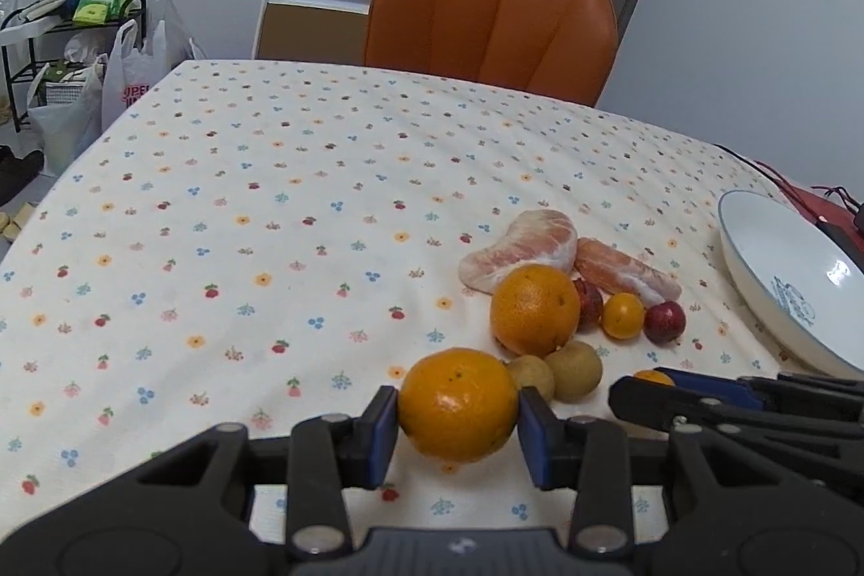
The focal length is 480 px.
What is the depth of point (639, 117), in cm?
165.0
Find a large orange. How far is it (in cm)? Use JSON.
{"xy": [459, 403], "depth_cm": 13.5}
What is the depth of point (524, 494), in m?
0.175
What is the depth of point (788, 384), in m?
0.178
